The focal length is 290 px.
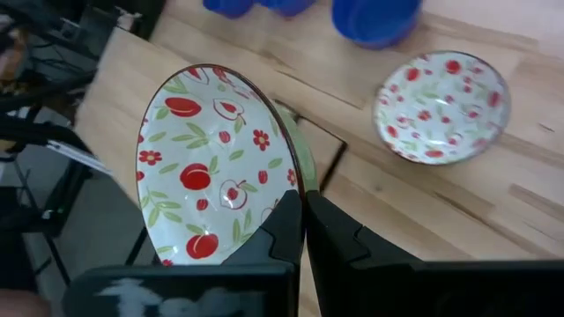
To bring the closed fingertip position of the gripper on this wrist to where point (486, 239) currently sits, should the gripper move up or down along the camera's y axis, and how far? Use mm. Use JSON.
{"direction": "down", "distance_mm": 67}

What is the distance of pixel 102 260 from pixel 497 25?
2.439 metres

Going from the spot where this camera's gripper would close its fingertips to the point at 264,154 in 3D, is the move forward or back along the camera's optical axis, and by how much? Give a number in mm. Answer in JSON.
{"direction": "forward", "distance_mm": 35}

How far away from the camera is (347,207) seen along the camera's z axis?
37.8cm

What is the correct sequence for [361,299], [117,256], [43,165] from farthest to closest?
[43,165] > [117,256] > [361,299]

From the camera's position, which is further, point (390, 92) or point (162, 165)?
point (390, 92)

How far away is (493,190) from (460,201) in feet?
0.108

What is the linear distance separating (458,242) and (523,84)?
0.181 metres

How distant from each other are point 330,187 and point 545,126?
238 millimetres

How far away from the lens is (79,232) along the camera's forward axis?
224.6cm

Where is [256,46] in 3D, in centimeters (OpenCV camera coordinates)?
(-4.3, -19.8, 50.5)

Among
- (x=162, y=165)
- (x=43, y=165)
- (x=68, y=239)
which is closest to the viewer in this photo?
(x=162, y=165)

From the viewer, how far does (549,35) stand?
0.966 feet

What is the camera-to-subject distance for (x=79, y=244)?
7.263 feet

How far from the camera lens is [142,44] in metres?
0.426

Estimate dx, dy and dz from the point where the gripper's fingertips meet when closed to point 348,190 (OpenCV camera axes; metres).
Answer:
(0.078, 0.024, 0.271)

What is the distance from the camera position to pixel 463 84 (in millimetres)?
305

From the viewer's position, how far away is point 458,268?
0.036m

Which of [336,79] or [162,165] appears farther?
[336,79]

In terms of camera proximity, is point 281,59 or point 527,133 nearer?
point 527,133

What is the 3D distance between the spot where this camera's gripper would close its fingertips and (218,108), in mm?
71

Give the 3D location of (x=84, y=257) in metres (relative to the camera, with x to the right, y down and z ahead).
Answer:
(-1.496, 0.753, 2.153)

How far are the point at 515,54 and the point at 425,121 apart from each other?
0.113 metres

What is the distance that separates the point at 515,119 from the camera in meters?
0.298

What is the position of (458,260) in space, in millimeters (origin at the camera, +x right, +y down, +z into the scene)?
(190, 110, 306)

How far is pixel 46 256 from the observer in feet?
7.600

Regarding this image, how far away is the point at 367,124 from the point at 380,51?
102mm
